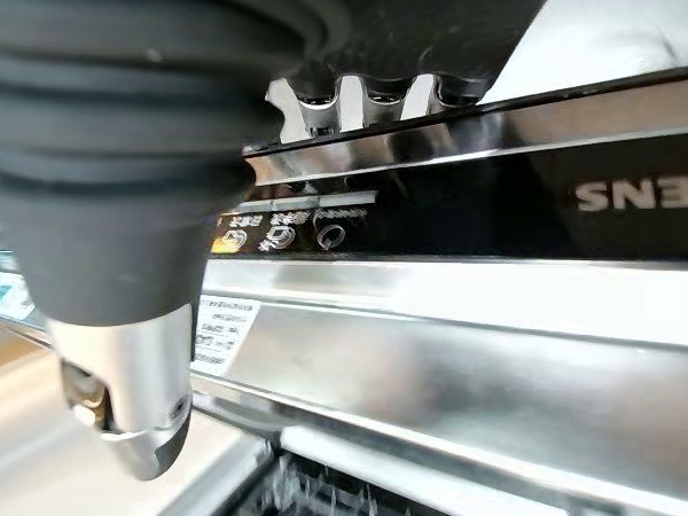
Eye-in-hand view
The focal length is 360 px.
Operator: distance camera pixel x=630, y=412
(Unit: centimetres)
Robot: 10.3 cm
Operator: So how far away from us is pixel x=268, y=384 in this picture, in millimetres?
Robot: 133 mm
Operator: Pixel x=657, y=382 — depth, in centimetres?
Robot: 10.5 cm
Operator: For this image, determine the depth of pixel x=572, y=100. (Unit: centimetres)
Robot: 12.7 cm
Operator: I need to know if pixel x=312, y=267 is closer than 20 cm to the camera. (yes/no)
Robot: Yes
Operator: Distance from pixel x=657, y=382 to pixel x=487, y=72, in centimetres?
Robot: 10.1 cm
